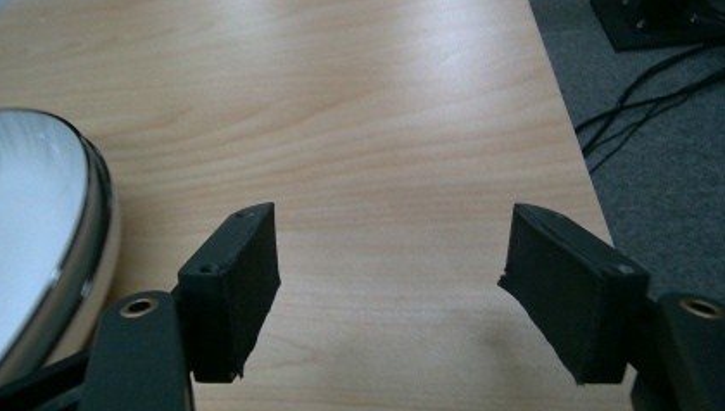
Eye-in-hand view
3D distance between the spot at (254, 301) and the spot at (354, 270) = 6.5 centimetres.
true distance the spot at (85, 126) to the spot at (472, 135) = 23.0 centimetres.
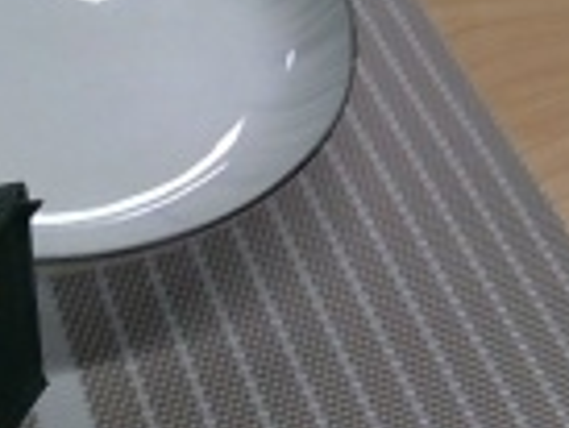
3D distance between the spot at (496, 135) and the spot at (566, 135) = 2.8 centimetres.
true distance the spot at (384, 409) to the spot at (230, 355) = 4.0 centimetres.
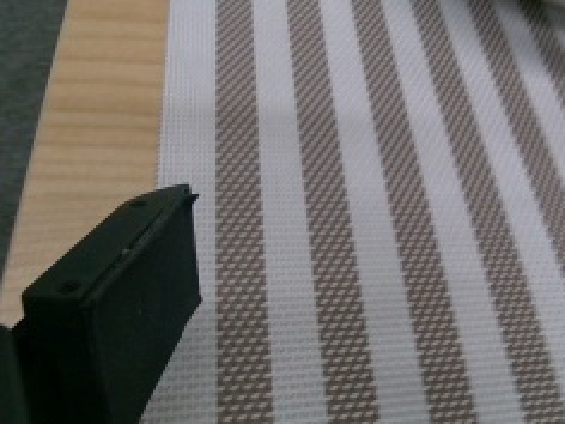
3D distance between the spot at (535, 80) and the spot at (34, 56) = 103.3 centimetres.
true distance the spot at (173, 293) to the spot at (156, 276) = 0.7 centimetres.
